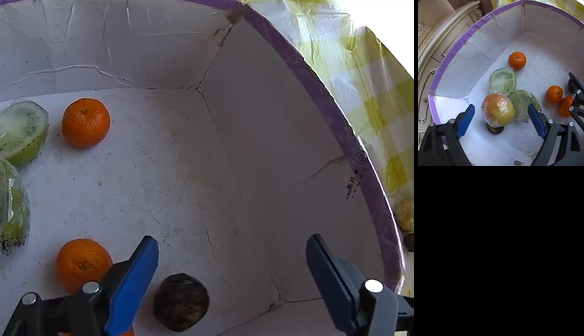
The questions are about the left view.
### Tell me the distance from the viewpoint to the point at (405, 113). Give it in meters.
Approximately 0.308 meters.

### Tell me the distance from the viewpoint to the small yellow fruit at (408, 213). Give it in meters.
Approximately 0.301 meters.

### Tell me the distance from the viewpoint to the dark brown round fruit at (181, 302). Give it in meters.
Approximately 0.126 meters.

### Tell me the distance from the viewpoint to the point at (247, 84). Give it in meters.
Approximately 0.200 meters.

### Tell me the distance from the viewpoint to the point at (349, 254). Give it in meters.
Approximately 0.122 meters.

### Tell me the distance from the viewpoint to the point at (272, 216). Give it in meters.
Approximately 0.186 meters.

